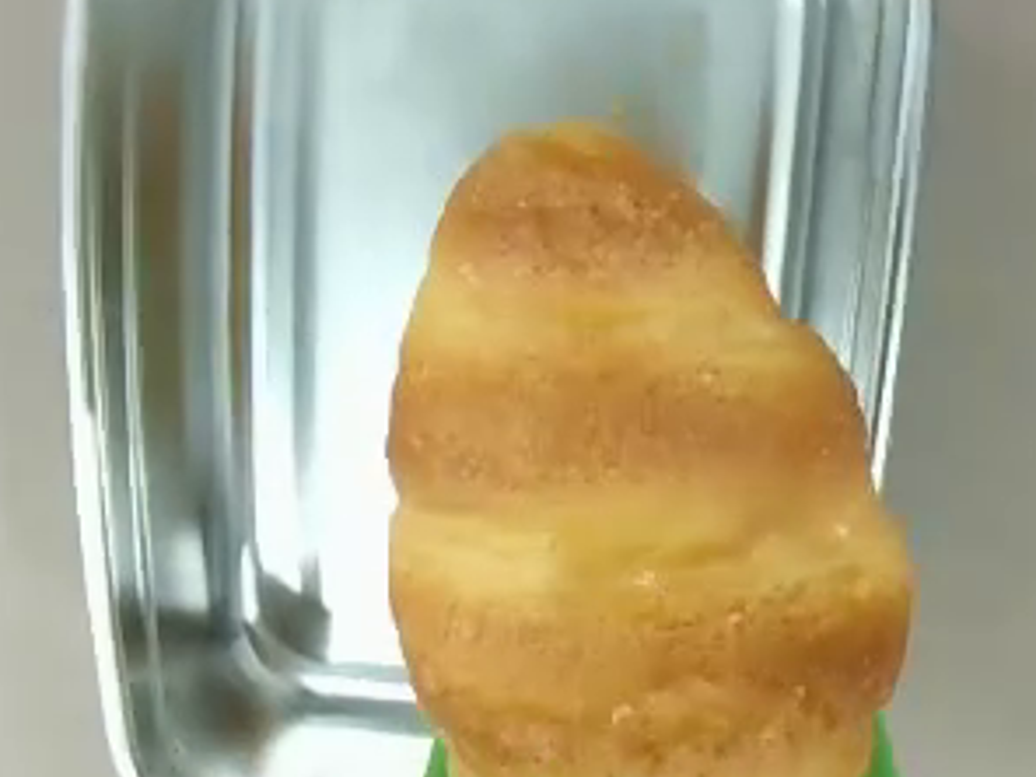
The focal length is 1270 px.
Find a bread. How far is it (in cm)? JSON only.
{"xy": [649, 565], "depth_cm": 10.4}
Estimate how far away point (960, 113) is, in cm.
23.1
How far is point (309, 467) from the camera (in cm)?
24.5
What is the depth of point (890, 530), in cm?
11.7
